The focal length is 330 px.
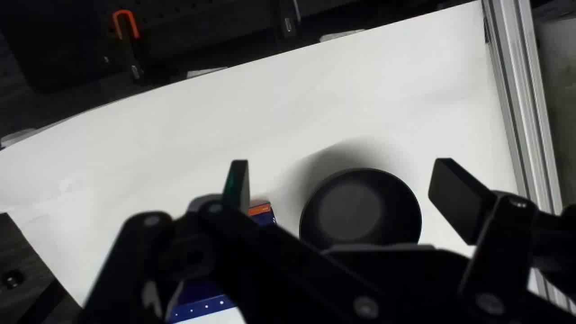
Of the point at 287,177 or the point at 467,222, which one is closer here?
the point at 467,222

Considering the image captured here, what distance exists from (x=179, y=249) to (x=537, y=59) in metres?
0.51

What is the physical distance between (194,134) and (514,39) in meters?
0.45

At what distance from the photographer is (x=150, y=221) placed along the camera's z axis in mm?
102

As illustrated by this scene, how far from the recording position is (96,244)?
0.51 metres

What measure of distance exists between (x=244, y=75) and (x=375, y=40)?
0.19m

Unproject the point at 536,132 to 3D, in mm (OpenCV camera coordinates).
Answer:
(334, -43, 448)

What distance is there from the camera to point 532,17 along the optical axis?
43.7 centimetres

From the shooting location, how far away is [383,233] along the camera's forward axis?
502 millimetres

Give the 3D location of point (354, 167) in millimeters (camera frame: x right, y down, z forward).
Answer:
(96, 6, 491)

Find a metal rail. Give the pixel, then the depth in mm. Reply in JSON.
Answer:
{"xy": [522, 90], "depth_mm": 442}

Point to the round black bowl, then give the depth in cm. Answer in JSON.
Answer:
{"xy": [360, 207], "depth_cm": 49.9}

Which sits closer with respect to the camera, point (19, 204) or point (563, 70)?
point (563, 70)

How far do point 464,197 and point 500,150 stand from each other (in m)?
0.43

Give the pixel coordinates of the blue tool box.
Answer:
(262, 218)

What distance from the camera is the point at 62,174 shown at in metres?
0.48

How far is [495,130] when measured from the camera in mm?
482

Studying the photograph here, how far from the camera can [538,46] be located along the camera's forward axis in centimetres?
44.7

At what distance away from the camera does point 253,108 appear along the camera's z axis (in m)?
0.47
